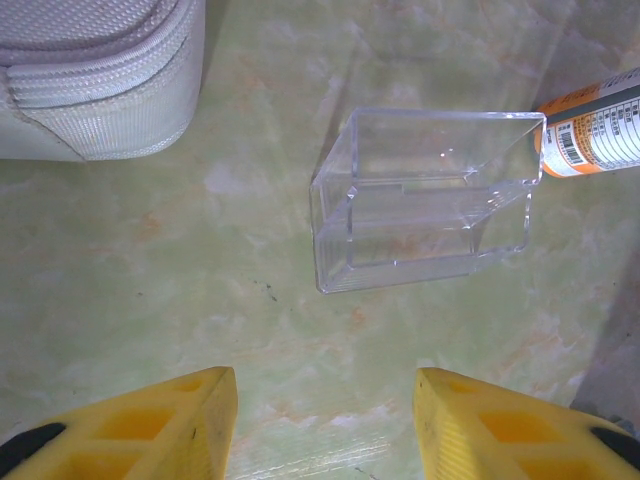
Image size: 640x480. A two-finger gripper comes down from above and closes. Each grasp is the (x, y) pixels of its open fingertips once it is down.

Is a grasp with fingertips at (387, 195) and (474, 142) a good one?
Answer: No

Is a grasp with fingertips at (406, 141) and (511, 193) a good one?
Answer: No

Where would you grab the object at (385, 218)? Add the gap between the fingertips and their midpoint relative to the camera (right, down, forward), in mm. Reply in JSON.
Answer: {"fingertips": [[422, 109], [442, 225]], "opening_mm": 61, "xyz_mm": [58, -37, 202]}

